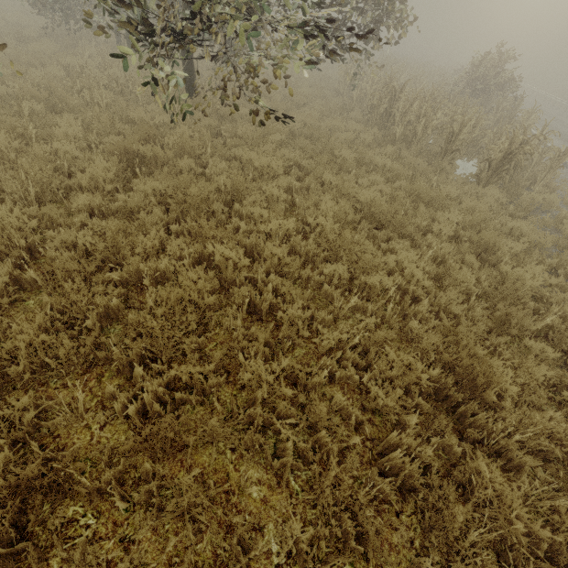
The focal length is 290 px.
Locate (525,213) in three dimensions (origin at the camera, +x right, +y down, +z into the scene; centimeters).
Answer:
(658, -194, 796)

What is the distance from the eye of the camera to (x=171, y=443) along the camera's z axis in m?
2.83

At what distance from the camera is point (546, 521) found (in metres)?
2.88

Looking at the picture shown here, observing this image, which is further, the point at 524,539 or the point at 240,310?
the point at 240,310

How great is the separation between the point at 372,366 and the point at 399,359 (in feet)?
1.15

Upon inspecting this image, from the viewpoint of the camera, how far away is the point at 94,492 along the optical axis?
7.79ft

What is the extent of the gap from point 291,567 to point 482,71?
2141cm

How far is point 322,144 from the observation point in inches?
340

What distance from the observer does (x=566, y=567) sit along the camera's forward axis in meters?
2.58

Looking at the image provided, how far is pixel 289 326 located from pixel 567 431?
333 centimetres

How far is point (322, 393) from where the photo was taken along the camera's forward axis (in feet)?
11.4

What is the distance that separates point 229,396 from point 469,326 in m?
3.53

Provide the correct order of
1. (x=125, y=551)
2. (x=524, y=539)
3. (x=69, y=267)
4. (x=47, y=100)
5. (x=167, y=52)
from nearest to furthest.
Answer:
(x=125, y=551) → (x=524, y=539) → (x=69, y=267) → (x=167, y=52) → (x=47, y=100)

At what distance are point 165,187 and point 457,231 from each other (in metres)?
6.17

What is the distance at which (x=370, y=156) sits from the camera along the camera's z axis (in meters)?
8.38

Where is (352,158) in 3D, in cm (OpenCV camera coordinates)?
(187, -347, 803)

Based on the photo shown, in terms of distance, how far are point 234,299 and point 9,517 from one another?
273 cm

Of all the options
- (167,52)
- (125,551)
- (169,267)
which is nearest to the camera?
(125,551)

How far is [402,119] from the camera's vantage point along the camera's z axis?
1067 cm

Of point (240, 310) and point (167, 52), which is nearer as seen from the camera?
point (240, 310)

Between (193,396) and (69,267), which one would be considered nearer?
(193,396)

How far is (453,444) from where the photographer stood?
309 centimetres

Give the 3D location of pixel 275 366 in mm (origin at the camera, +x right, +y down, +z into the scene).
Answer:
(-90, 848, 3012)
